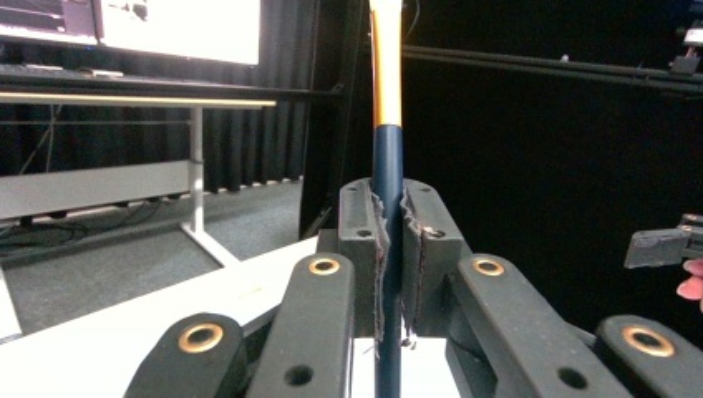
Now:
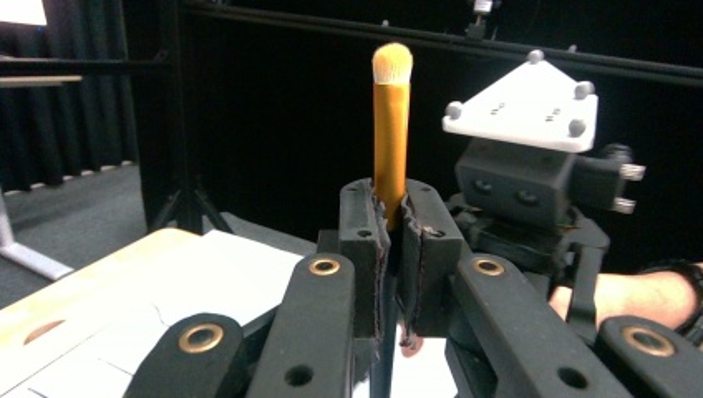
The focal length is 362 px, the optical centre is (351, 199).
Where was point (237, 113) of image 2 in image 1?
hidden
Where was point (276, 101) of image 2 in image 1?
[432, 133]
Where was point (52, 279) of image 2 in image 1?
[223, 265]
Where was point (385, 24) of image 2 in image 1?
[565, 58]
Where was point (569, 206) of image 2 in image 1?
moved
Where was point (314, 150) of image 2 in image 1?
[464, 183]
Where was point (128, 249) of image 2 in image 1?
[308, 242]
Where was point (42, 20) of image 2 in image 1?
[255, 61]
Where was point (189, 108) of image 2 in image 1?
[352, 134]
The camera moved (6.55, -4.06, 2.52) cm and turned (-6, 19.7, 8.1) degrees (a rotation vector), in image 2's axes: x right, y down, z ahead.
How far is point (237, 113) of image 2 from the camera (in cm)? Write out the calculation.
Match in image 1: hidden, so can't triangulate
Estimated depth ≈ 138.1 cm
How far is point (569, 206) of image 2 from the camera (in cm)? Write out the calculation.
Match in image 1: it moved, so can't triangulate
Estimated depth ≈ 17.1 cm
